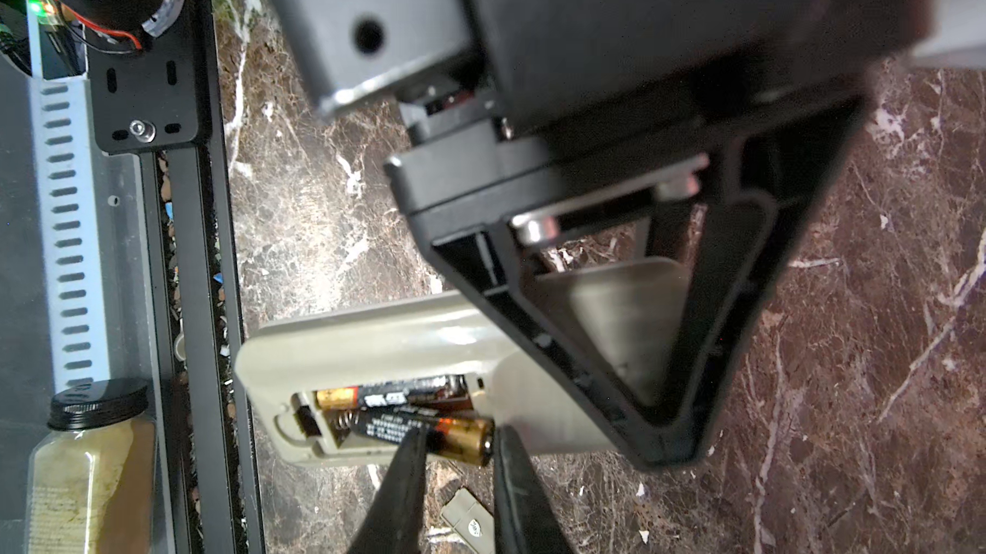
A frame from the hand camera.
The end-effector-frame vertical offset from the gripper line to the remote control at <390, 336> comes out to two centimetres up.
To aim the arm at the spice jar at <92, 465>, jog it twenty centimetres to the left and eleven centimetres down.
Depth-wise, along the approach, the batteries at <408, 388> lie in front of the fingers by one centimetre.
